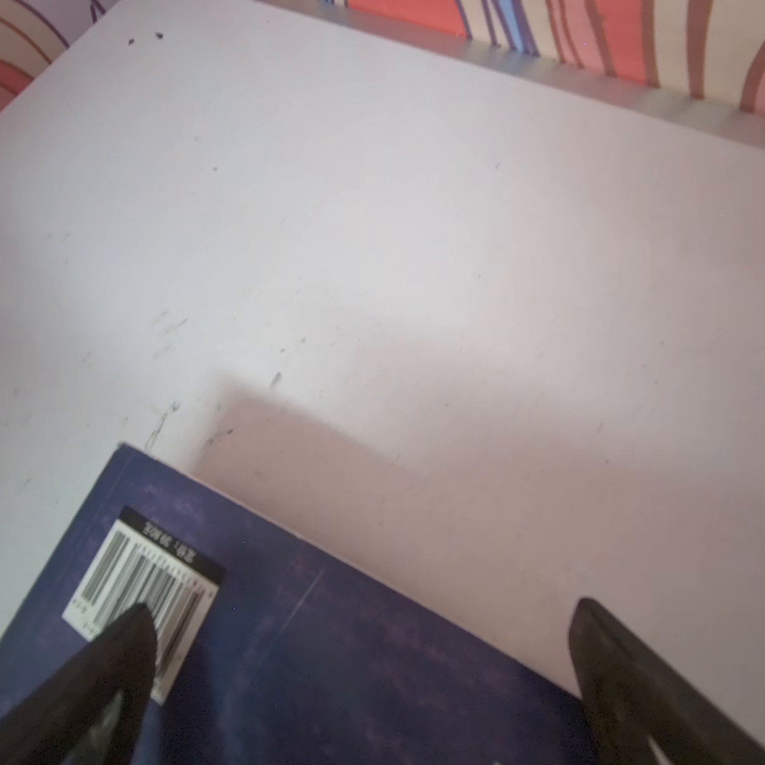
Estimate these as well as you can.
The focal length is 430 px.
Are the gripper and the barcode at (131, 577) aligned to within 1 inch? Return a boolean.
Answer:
False
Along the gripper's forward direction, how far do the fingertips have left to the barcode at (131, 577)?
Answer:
Around 13 millimeters.
